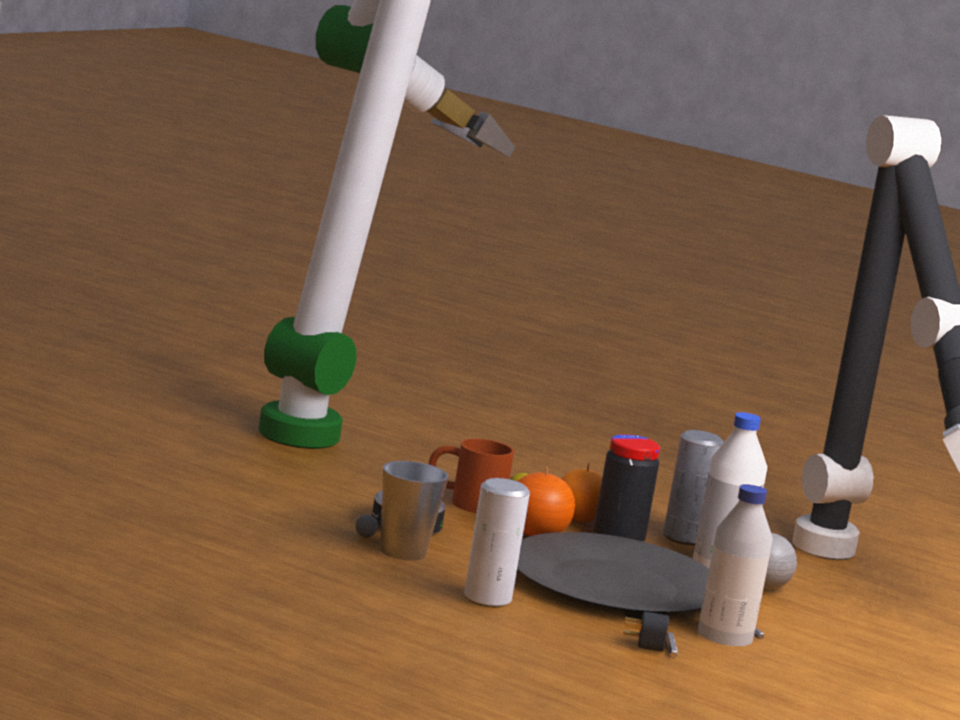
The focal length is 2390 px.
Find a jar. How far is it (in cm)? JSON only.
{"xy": [627, 487], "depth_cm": 286.5}
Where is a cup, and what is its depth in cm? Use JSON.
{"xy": [410, 508], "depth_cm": 269.4}
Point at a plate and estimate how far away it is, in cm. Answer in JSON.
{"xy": [614, 571], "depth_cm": 278.1}
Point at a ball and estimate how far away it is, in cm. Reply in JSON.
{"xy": [366, 526], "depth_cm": 276.0}
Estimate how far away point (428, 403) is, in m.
3.375
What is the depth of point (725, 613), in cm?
260.4
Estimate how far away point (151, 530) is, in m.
2.683
